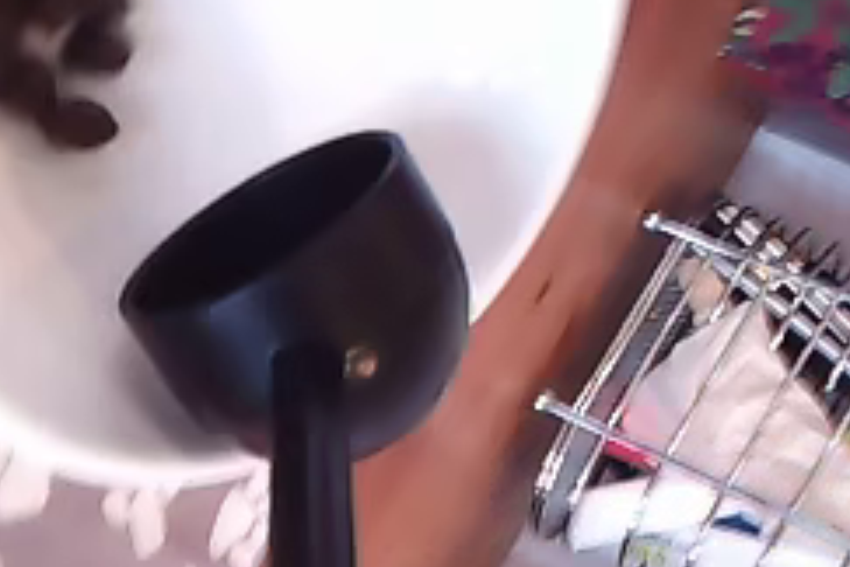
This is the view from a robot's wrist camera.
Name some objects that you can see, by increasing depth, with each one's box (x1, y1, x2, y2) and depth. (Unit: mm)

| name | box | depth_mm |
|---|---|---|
| brown kibble | [3, 52, 59, 122] | 217 |
| brown kibble | [59, 14, 133, 77] | 222 |
| brown kibble | [42, 98, 119, 150] | 224 |

